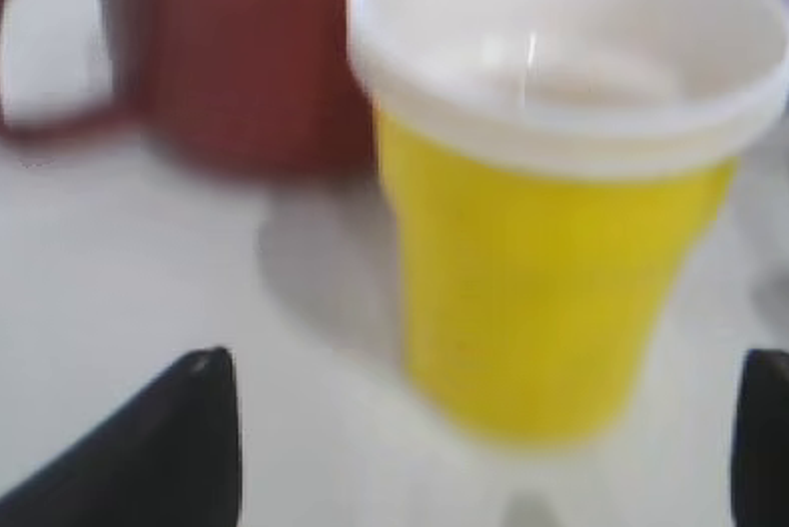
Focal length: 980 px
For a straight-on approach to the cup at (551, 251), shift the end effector 1 centimeter right and 1 centimeter up.
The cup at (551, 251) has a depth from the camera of 15 centimeters.
